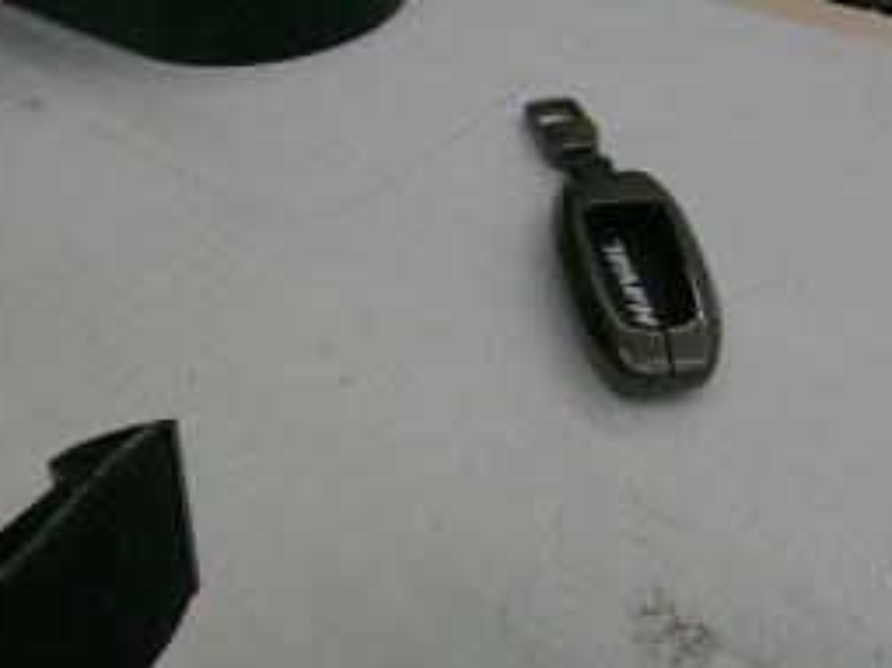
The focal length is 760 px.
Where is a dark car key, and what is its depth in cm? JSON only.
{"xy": [627, 246], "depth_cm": 22.0}
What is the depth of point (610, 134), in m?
0.28
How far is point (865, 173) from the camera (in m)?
0.26
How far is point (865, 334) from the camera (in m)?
0.21
